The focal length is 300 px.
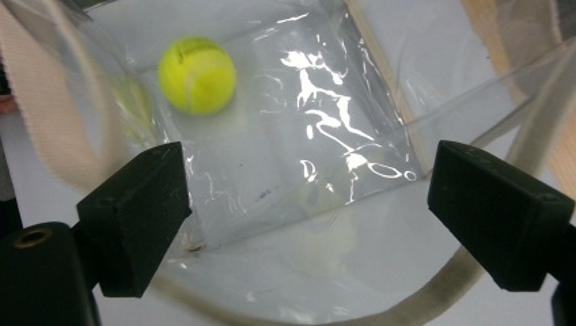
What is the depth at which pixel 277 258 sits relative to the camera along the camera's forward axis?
0.912ft

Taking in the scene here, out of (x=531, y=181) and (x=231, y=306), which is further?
(x=231, y=306)

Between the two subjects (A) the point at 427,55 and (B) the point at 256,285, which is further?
(A) the point at 427,55

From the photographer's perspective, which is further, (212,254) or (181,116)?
(181,116)

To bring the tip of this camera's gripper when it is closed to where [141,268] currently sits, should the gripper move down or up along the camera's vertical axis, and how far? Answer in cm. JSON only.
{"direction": "down", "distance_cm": 1.9}

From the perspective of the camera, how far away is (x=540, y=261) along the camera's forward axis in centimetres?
6.8

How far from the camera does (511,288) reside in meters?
0.07

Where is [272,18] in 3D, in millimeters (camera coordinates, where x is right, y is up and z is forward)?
(-16, 154, 315)

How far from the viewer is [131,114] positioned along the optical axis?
0.951ft

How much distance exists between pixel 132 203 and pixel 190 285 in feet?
0.79

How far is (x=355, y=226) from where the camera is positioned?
0.28 m

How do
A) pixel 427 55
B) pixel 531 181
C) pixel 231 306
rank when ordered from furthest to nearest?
pixel 427 55 > pixel 231 306 > pixel 531 181

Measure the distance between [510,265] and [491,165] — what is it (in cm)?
2.5

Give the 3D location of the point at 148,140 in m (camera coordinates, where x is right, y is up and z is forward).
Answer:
(-0.135, 0.022, 0.287)

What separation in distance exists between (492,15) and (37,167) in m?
0.50

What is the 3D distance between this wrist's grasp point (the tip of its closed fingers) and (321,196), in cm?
17.5

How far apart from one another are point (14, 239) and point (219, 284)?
0.24 m

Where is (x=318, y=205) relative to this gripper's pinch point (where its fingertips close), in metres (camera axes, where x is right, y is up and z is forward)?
(0.021, -0.035, 0.171)

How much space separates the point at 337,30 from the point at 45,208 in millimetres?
349

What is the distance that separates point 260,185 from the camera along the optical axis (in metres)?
0.29

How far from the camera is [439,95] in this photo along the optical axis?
29.3cm

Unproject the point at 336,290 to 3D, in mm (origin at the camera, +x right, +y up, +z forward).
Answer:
(45, -118, 273)

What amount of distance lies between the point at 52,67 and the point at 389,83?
0.27 metres

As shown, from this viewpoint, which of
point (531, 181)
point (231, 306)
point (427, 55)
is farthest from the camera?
point (427, 55)

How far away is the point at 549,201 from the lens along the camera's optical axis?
0.208 ft

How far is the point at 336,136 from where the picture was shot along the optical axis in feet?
0.95

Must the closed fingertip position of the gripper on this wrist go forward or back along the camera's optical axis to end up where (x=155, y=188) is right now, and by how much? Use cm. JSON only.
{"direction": "back", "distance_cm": 3.4}
